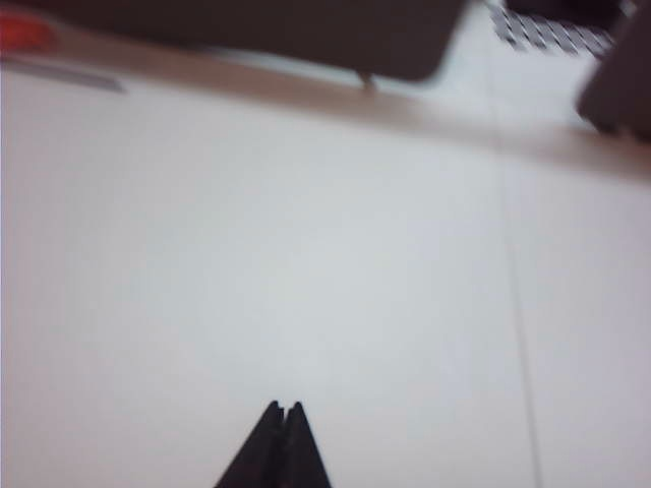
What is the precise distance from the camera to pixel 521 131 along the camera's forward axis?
2.297ft

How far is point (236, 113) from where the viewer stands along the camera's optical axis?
639 millimetres

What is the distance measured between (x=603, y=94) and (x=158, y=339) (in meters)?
0.663

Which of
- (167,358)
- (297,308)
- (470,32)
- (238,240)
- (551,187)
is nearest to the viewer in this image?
(167,358)

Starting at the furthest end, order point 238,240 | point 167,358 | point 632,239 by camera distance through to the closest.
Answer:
1. point 632,239
2. point 238,240
3. point 167,358

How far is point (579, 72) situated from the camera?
0.873 metres

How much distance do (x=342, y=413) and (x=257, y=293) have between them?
5.31 inches

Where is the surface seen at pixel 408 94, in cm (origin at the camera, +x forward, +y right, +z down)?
(73.7, 12.2, -23.6)

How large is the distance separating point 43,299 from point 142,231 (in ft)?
0.356

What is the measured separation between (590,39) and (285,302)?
3.167 feet

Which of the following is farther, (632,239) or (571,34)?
(571,34)

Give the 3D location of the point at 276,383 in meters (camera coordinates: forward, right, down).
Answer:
(0.372, -0.044, 0.113)

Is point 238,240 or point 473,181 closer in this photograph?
point 238,240

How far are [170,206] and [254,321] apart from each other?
175 millimetres

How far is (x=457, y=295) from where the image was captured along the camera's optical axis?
0.463 m

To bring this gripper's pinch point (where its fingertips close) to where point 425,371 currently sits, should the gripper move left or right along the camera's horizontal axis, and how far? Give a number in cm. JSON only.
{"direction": "right", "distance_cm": 9.0}

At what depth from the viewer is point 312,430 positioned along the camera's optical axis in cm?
34.9

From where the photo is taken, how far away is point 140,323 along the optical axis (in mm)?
394

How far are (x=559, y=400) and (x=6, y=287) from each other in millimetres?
486

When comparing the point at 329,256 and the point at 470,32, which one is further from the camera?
the point at 470,32

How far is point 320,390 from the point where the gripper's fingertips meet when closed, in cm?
28.9

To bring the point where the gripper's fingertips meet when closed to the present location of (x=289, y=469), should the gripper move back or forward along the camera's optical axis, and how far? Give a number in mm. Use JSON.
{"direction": "back", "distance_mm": 18}

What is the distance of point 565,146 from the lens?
68.6cm

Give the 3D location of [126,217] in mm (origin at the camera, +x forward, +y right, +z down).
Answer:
(479, -211, -26)

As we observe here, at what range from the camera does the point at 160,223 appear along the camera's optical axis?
0.479 m

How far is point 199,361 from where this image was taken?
1.235ft

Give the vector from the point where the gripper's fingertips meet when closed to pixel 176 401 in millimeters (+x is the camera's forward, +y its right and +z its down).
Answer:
(255, -108, 83)
